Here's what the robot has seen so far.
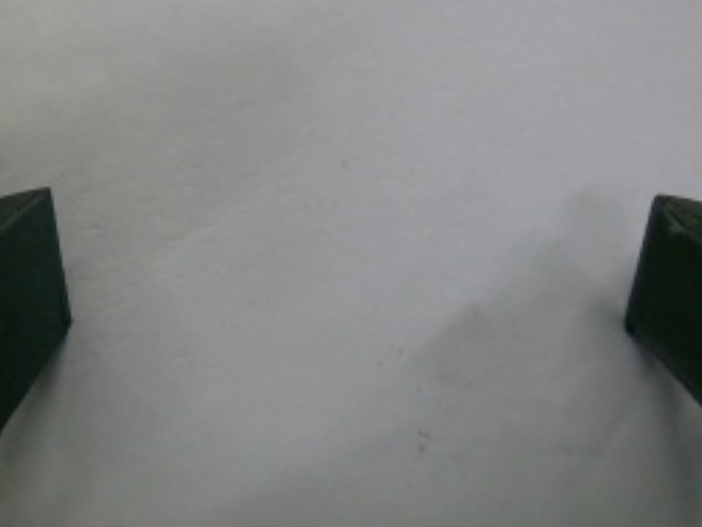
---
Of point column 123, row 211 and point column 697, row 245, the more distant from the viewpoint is point column 123, row 211.
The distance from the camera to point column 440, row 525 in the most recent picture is 8.8 centimeters.
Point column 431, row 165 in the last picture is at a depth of 11.1 centimeters.
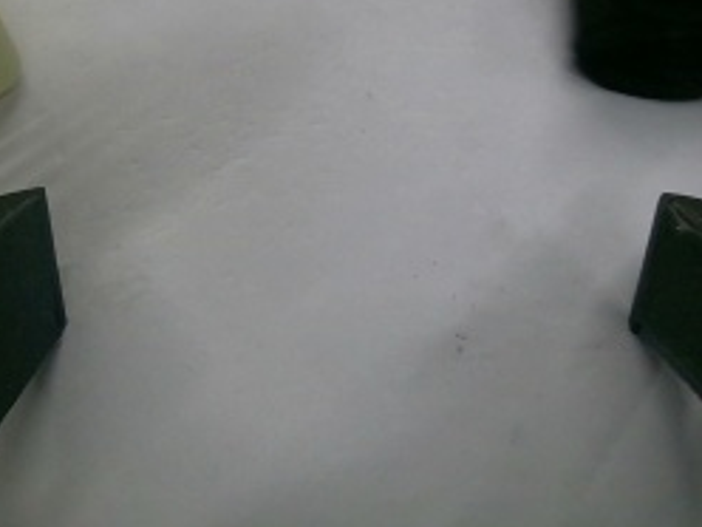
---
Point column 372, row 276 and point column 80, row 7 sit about 8.0 centimeters from each other.
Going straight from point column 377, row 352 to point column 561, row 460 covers 3.1 centimeters.
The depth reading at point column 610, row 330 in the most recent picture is 10.0 centimeters.
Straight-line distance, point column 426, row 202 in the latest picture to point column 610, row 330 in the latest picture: 3.5 centimeters.
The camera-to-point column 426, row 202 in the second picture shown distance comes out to 10.6 centimeters.
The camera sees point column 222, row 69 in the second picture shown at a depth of 11.4 centimeters.
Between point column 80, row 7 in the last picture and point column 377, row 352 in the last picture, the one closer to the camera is point column 377, row 352 in the last picture.
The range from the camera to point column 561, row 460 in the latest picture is 9.3 centimeters.
